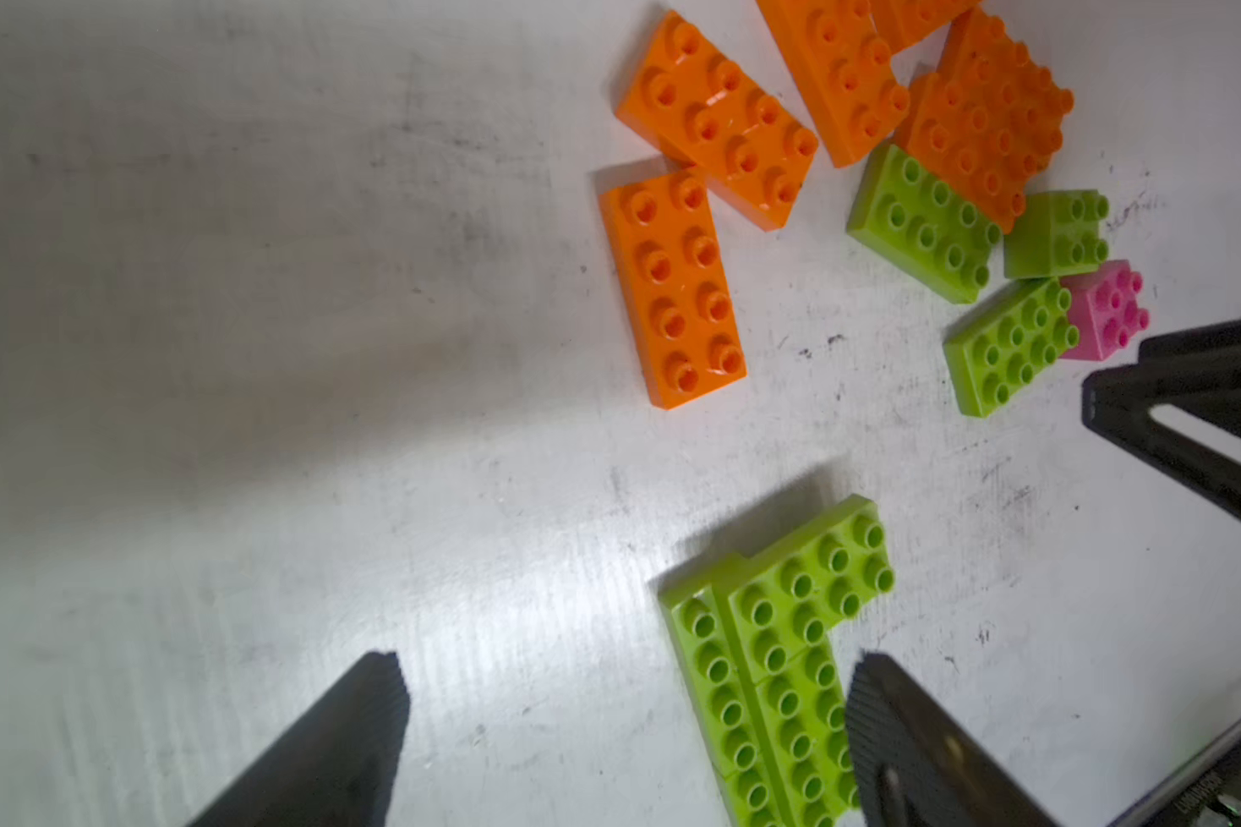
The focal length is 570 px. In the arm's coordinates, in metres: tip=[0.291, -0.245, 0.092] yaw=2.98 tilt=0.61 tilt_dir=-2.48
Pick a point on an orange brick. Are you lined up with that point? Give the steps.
Orange brick: at (813, 2)
Going straight down, the gripper lands at: (512, 539)
Offset right in the picture ≈ 0.093 m
Offset up in the picture ≈ 0.155 m
Picture right, in the arm's axes = (cos(yaw), sin(yaw)) = (cos(2.98), sin(2.98)) = (-0.987, 0.161)
Picture up, in the arm's axes = (-sin(yaw), cos(yaw)) = (-0.161, -0.987)
Move = offset right · picture right + offset up · picture up = 0.093 · (-0.987, 0.161) + 0.155 · (-0.161, -0.987) = (-0.117, -0.138) m
Target = tip + move = (0.291, -0.245) + (-0.117, -0.138) = (0.174, -0.383) m
Distance to move = √((-0.117)² + (-0.138)²) = 0.181 m
Lined up (within 0.02 m)? 0.181 ≥ 0.02, so no
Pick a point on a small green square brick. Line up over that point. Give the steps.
Small green square brick: at (926, 231)
Going straight down, the gripper lands at: (512, 539)
Offset right in the picture ≈ 0.146 m
Offset up in the picture ≈ 0.090 m
Picture right, in the arm's axes = (cos(yaw), sin(yaw)) = (cos(2.98), sin(2.98)) = (-0.987, 0.161)
Picture up, in the arm's axes = (-sin(yaw), cos(yaw)) = (-0.161, -0.987)
Move = offset right · picture right + offset up · picture up = 0.146 · (-0.987, 0.161) + 0.090 · (-0.161, -0.987) = (-0.159, -0.065) m
Target = tip + move = (0.291, -0.245) + (-0.159, -0.065) = (0.132, -0.310) m
Distance to move = √((-0.159)² + (-0.065)²) = 0.172 m
Lined up already (within 0.02 m)? 0.172 ≥ 0.02, so no
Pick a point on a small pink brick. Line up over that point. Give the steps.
Small pink brick: at (1107, 312)
Going straight down, the gripper lands at: (512, 539)
Offset right in the picture ≈ 0.244 m
Offset up in the picture ≈ 0.064 m
Picture right, in the arm's axes = (cos(yaw), sin(yaw)) = (cos(2.98), sin(2.98)) = (-0.987, 0.161)
Picture up, in the arm's axes = (-sin(yaw), cos(yaw)) = (-0.161, -0.987)
Move = offset right · picture right + offset up · picture up = 0.244 · (-0.987, 0.161) + 0.064 · (-0.161, -0.987) = (-0.251, -0.024) m
Target = tip + move = (0.291, -0.245) + (-0.251, -0.024) = (0.040, -0.269) m
Distance to move = √((-0.251)² + (-0.024)²) = 0.252 m
Lined up already (within 0.02 m)? 0.252 ≥ 0.02, so no
